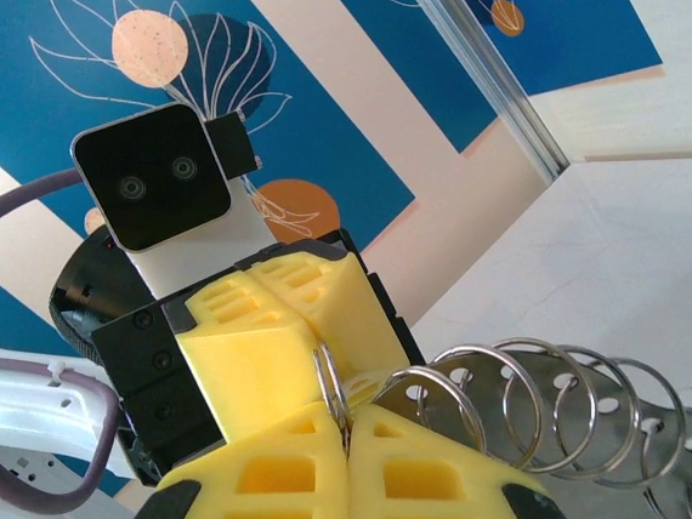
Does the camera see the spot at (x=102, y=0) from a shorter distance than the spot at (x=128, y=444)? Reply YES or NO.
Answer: NO.
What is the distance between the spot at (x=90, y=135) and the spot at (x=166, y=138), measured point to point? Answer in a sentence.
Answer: Measured point to point, the spot at (x=90, y=135) and the spot at (x=166, y=138) are 0.9 inches apart.
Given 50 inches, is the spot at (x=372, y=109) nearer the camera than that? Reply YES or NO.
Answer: YES.
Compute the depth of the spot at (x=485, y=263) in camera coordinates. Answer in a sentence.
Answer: Along the camera's viewing axis, the spot at (x=485, y=263) is 30.1 inches out.
